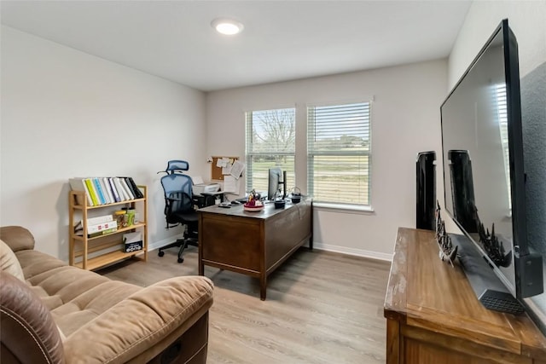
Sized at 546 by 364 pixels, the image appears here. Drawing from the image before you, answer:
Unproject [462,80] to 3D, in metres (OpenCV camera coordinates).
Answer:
(0.88, -0.47, 1.22)

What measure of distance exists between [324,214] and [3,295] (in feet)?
11.1

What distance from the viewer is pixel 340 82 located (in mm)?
3535

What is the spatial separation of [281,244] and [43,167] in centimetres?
249

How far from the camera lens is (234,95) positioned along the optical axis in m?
4.30

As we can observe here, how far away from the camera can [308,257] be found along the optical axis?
3.48 metres

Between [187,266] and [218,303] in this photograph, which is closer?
[218,303]

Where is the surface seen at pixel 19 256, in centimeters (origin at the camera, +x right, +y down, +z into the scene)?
(-181, 53, 189)

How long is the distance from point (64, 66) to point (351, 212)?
144 inches

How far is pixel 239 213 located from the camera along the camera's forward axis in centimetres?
257

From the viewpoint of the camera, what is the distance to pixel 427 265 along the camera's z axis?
128 centimetres

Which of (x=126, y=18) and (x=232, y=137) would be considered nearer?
(x=126, y=18)

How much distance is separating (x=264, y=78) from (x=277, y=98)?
1.15ft

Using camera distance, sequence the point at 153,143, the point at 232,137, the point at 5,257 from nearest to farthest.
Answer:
the point at 5,257, the point at 153,143, the point at 232,137

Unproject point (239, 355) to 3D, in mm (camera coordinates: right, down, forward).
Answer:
(-220, 1131, 1725)

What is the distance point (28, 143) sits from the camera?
8.16 ft

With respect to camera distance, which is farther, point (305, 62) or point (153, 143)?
point (153, 143)

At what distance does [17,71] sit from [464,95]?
136 inches

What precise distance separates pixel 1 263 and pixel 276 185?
2.38m

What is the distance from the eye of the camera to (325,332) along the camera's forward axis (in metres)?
1.94

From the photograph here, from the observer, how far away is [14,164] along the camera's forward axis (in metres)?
2.39

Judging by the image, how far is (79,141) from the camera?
2.88 meters

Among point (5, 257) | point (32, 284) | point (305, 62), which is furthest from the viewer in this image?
point (305, 62)
